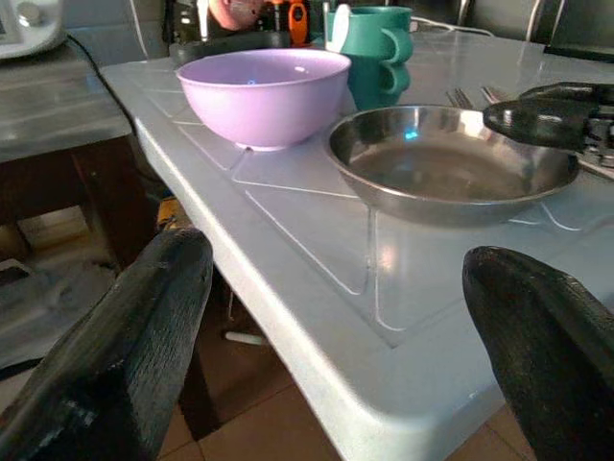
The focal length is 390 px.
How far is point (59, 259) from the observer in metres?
0.929

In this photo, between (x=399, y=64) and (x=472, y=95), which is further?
(x=472, y=95)

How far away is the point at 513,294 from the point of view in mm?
79

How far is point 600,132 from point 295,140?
0.199 meters

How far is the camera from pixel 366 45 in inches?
13.53

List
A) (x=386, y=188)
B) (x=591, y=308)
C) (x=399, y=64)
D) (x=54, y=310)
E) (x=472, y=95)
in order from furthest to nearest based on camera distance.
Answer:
(x=54, y=310) → (x=472, y=95) → (x=399, y=64) → (x=386, y=188) → (x=591, y=308)

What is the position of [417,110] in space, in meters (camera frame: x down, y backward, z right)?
(-0.095, -0.317, 0.088)

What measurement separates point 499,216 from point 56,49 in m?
0.862

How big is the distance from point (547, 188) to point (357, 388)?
172 mm

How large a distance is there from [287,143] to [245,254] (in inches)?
4.96

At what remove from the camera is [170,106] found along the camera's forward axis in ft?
1.491

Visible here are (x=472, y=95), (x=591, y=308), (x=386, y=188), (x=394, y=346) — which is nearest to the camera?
(x=591, y=308)

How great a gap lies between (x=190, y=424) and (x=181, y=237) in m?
0.859

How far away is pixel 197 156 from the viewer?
0.332 m

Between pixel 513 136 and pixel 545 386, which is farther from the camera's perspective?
pixel 513 136

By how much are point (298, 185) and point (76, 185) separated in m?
0.305

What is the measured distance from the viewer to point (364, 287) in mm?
191

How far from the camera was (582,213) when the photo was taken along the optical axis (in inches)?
9.33

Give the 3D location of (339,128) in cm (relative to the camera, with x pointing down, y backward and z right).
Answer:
(-7.4, -28.9, 2.2)

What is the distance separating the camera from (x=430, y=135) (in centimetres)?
31.5

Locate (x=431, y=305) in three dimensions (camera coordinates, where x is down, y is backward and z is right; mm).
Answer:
(36, -180, 56)

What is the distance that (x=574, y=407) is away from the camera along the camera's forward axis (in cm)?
6.2
